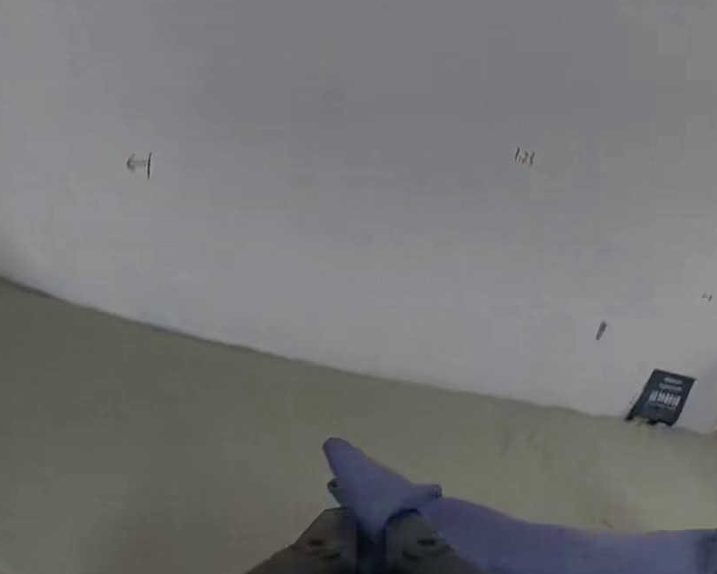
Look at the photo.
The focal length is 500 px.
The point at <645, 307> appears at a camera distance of 39 in.
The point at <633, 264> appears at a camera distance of 37 in.
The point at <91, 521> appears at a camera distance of 18 in.
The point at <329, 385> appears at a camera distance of 33 in.
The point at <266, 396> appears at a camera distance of 30 in.
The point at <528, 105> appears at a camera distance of 31 in.
